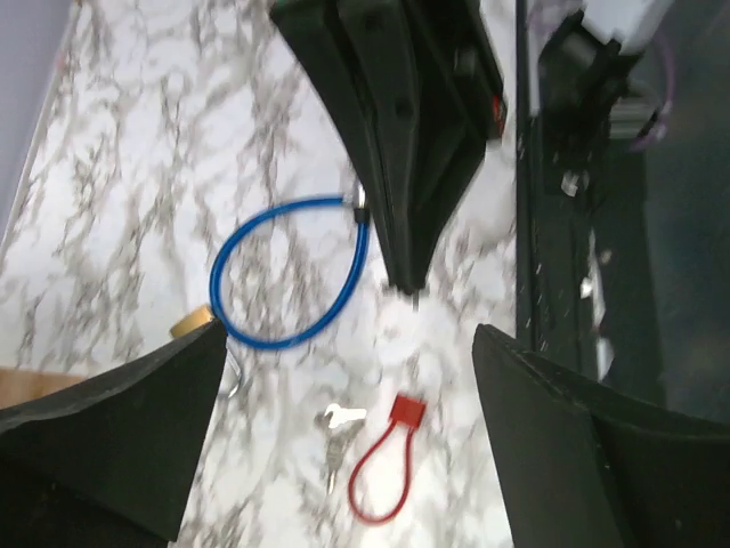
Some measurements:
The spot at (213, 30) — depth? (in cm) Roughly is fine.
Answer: 69
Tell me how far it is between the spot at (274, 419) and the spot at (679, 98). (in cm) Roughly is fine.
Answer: 62
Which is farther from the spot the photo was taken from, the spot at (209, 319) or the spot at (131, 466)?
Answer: spot at (209, 319)
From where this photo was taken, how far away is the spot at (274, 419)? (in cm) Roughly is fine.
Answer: 52
